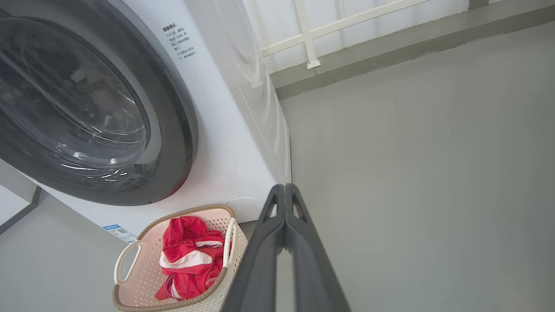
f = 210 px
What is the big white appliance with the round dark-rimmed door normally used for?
Washing clothes
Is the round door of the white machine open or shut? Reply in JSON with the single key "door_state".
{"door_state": "shut"}
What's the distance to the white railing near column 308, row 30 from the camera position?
1.059 metres.
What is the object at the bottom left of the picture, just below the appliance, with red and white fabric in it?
A laundry basket
